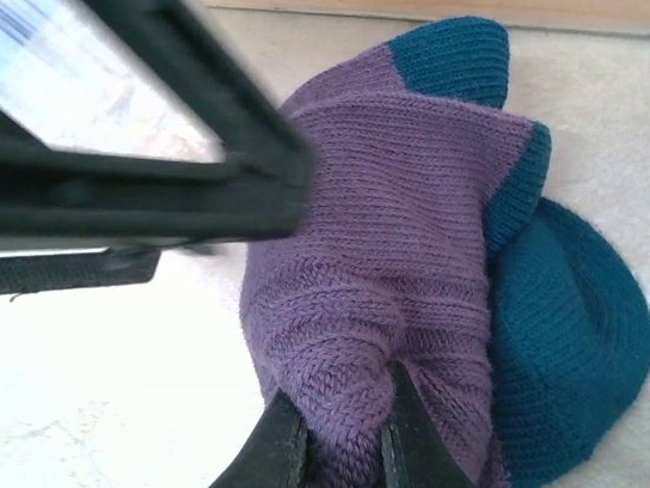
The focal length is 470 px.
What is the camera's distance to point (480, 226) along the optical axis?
0.335ft

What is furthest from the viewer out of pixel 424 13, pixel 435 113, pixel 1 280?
pixel 424 13

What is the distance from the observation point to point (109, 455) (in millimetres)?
167

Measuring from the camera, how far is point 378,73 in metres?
0.10

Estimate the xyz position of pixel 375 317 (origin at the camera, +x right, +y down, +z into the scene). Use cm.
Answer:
(0.8, 1.2, 7.8)

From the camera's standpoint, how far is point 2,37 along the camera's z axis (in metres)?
0.53

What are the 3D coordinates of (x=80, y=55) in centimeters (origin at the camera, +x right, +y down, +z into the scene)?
(-20.6, -15.9, 39.6)

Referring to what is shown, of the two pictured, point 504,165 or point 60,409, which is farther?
point 60,409

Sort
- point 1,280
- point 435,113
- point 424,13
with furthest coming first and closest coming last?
1. point 424,13
2. point 1,280
3. point 435,113

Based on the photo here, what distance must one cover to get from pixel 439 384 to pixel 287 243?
38 mm

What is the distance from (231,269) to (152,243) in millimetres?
114

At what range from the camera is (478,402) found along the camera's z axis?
88 millimetres

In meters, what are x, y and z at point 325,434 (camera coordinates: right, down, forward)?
(0.000, 0.027, 0.067)

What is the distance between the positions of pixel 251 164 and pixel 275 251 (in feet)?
0.07

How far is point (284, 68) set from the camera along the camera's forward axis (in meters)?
0.22

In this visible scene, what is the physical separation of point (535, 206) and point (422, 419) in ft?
0.21

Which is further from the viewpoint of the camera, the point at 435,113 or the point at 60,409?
the point at 60,409

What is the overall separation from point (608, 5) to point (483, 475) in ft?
0.41

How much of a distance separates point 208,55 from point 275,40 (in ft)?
0.64

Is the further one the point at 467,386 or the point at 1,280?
the point at 1,280

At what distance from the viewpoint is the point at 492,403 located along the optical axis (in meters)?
0.10

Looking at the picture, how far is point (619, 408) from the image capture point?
0.09 metres

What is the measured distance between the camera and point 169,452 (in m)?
0.15
